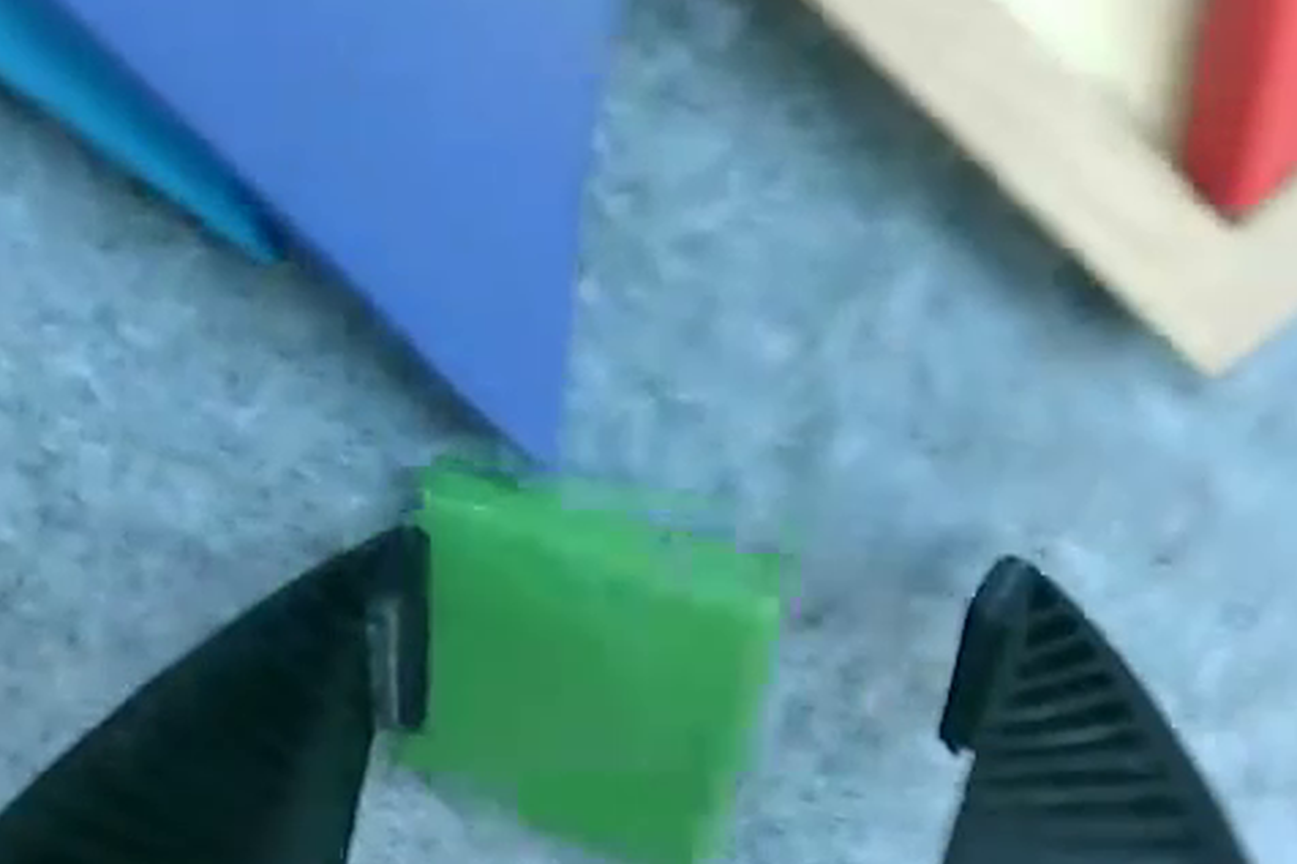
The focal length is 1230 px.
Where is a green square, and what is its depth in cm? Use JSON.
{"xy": [603, 641], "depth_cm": 11.8}
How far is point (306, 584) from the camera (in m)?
0.11
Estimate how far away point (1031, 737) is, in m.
0.09
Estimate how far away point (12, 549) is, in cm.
12.6
